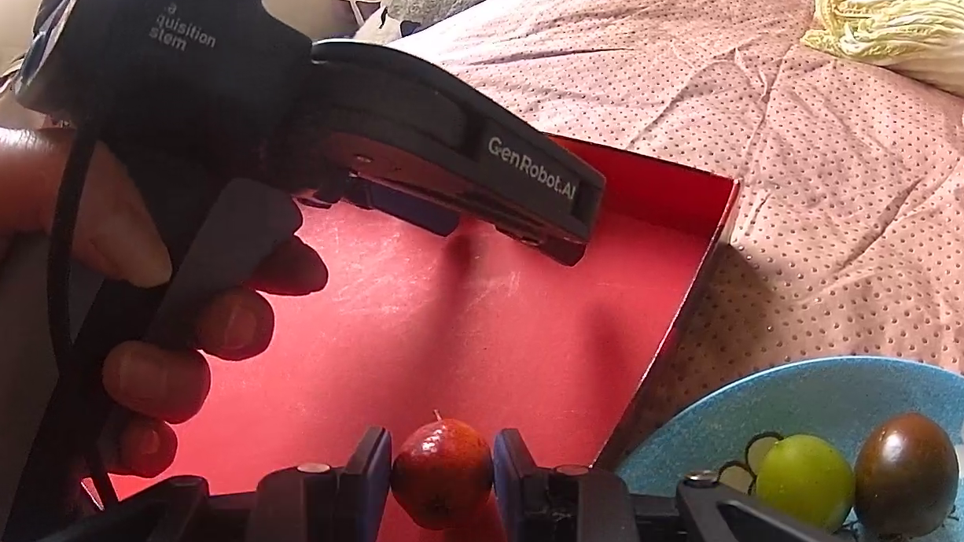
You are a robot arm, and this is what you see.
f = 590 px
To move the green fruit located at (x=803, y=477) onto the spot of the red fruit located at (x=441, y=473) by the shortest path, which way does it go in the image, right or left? left
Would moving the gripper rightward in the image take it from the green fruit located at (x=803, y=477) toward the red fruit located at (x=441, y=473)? no
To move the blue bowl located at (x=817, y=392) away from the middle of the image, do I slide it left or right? right
